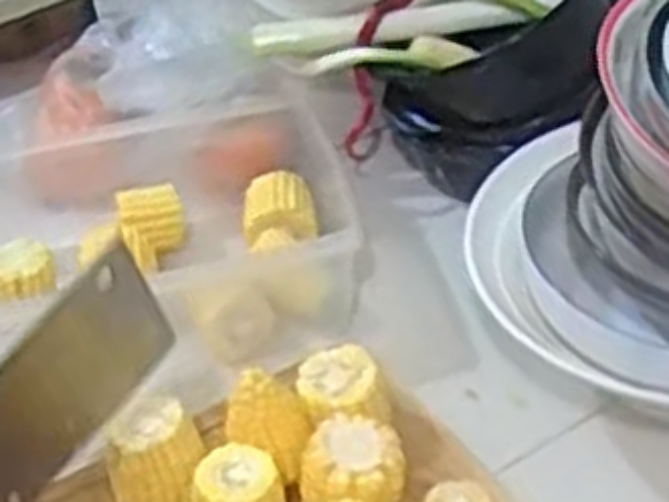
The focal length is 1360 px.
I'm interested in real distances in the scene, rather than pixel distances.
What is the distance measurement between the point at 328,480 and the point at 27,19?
26.64 inches

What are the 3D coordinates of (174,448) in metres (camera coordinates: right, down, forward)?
(-0.092, 0.113, 0.794)

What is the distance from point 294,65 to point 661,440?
1.307 feet

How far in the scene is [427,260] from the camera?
99.8 centimetres

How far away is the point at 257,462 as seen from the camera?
0.78 m

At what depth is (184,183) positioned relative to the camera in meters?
1.09

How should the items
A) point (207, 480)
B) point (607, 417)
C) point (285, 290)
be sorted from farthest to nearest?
point (285, 290) > point (607, 417) > point (207, 480)

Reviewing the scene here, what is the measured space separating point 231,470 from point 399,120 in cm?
37.7

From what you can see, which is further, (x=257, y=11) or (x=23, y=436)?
(x=257, y=11)

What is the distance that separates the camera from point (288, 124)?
3.467 feet

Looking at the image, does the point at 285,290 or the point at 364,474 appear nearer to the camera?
the point at 364,474

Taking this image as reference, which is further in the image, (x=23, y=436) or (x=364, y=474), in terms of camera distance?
(x=364, y=474)

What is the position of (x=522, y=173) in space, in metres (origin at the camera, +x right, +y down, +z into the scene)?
(0.128, -0.053, 0.921)

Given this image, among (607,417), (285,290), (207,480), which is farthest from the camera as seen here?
(285,290)

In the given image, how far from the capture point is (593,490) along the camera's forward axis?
0.85m

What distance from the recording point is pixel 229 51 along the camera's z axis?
102.0 centimetres

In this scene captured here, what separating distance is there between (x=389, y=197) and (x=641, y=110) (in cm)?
34.9

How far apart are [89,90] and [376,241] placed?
277mm

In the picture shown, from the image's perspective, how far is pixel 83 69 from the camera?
1152 mm

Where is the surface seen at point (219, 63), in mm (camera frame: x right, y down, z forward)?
(-88, -142, 1028)

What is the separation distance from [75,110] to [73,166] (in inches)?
2.50

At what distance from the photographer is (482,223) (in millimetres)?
910

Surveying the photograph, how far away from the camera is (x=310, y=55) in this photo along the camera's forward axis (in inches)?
40.79
